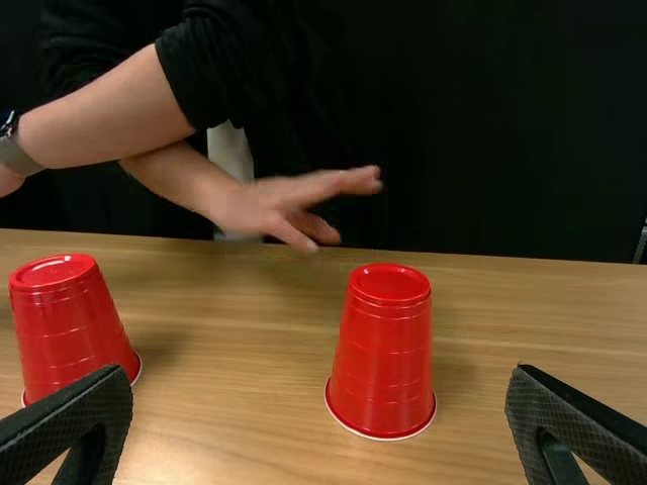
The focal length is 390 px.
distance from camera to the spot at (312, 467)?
279mm
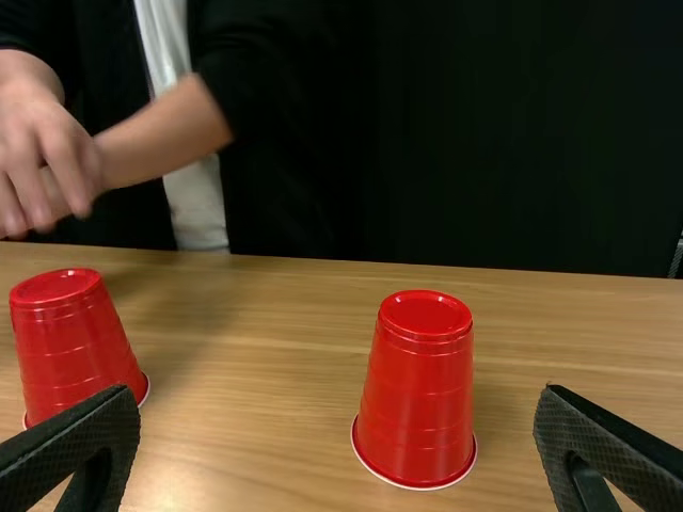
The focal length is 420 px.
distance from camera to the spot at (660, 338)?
448mm
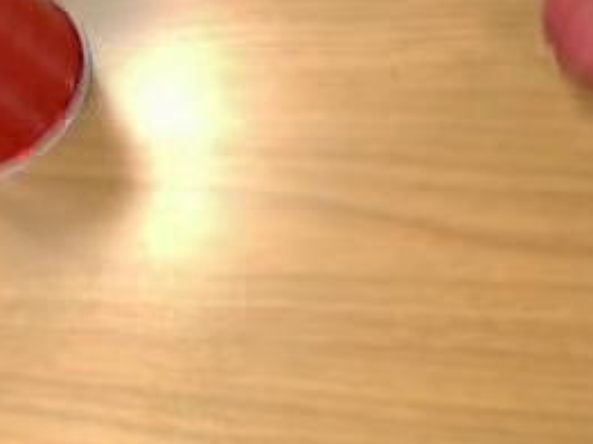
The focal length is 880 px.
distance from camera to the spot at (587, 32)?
315mm
